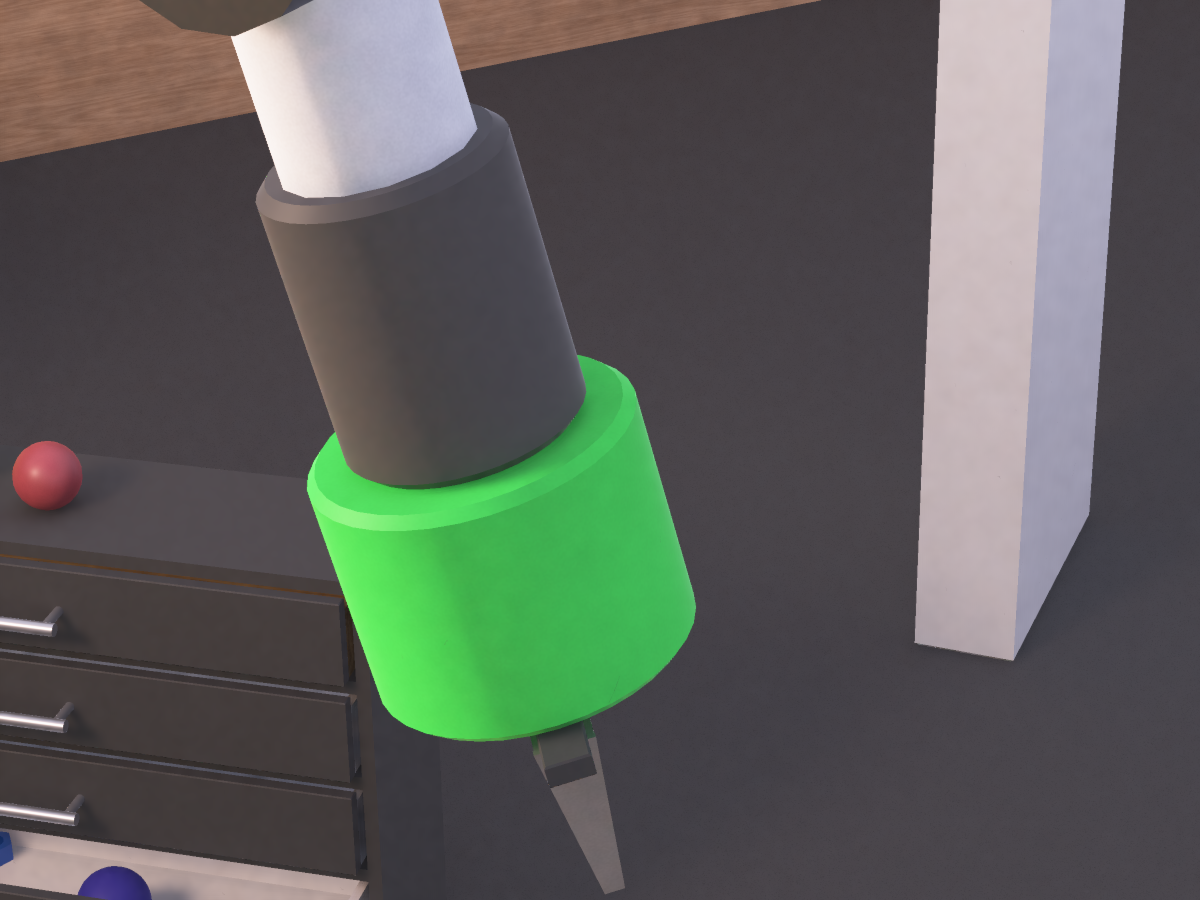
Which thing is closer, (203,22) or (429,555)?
(203,22)

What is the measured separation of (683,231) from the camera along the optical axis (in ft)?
13.425

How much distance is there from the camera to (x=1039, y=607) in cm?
308.3

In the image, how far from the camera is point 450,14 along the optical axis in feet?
15.398

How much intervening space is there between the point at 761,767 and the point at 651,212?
1498 millimetres

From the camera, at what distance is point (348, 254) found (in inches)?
24.38

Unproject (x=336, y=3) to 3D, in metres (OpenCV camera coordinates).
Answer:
(-0.056, -0.094, 0.599)

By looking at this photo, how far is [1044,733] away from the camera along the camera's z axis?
2.869m

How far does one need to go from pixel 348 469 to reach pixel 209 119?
3.952 m

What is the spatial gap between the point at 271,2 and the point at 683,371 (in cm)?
308.3

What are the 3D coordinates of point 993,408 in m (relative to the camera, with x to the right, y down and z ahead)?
(0.399, -0.042, 2.874)

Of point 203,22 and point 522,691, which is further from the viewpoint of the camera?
point 522,691

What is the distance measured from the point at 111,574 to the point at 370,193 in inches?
66.52

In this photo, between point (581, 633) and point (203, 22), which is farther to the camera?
point (581, 633)

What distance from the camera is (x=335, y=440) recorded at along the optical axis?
685 millimetres

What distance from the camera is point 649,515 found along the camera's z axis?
0.665 meters

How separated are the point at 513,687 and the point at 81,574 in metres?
1.659

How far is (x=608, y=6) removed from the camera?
4.843m

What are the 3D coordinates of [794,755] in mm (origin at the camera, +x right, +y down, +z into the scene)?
(195, 306, 2839)

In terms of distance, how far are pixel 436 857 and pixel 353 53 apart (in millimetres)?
1936

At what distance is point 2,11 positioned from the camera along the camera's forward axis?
4298 mm
